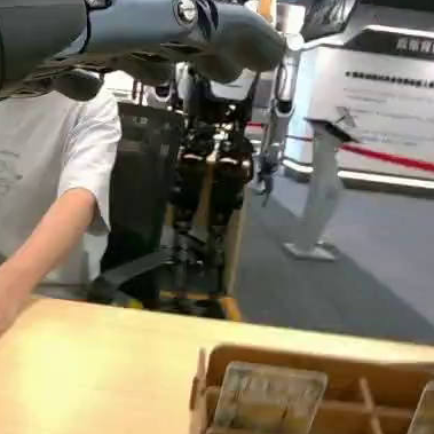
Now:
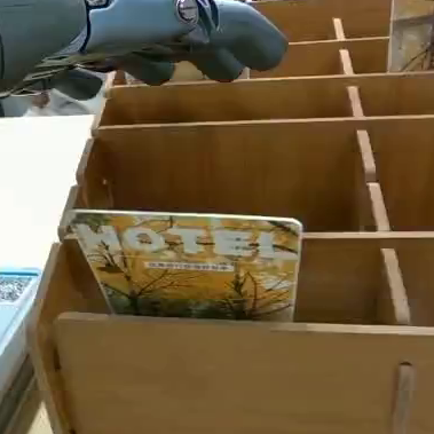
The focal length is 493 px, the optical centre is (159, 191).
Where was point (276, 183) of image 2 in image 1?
out of view
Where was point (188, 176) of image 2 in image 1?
out of view
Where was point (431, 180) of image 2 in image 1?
out of view
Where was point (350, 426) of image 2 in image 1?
out of view
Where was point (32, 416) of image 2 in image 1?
out of view
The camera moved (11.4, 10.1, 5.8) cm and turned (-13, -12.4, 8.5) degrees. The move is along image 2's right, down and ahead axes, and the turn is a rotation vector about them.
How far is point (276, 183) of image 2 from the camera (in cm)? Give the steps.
In image 1: out of view, so can't triangulate
Estimated depth ≈ 18.4 cm
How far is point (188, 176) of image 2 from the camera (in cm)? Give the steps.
In image 1: out of view, so can't triangulate
Estimated depth ≈ 18.9 cm
